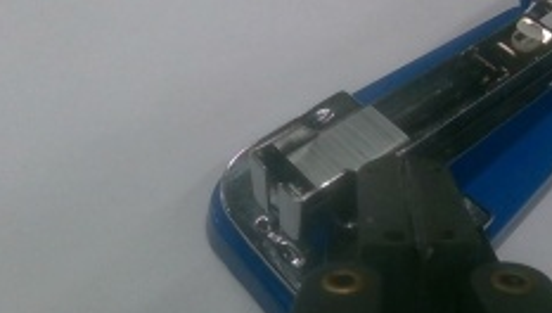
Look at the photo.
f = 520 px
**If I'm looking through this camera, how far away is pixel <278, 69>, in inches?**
6.6 inches.

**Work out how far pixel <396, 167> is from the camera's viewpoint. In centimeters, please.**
8.8 centimeters.

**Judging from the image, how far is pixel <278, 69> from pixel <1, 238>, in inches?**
3.5 inches.

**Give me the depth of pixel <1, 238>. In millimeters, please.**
135 millimeters.

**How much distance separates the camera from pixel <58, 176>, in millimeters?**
146 millimeters.

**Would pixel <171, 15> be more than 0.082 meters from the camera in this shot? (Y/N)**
Y.

